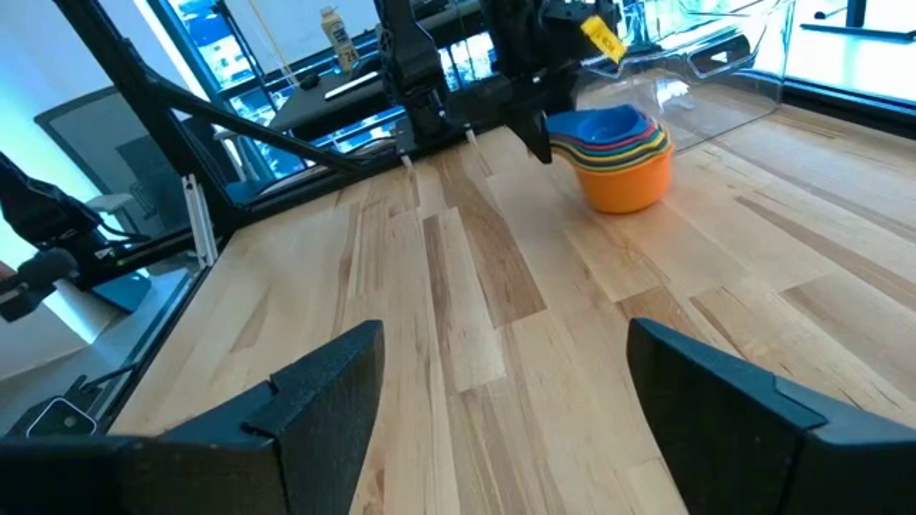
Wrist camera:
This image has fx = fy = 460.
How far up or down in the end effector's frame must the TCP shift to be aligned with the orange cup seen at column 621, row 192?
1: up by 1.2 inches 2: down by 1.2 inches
2: down by 1.2 inches
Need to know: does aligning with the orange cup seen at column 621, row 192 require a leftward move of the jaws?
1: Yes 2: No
2: No
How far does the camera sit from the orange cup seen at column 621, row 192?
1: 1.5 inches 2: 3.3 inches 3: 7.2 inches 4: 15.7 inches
4: 15.7 inches
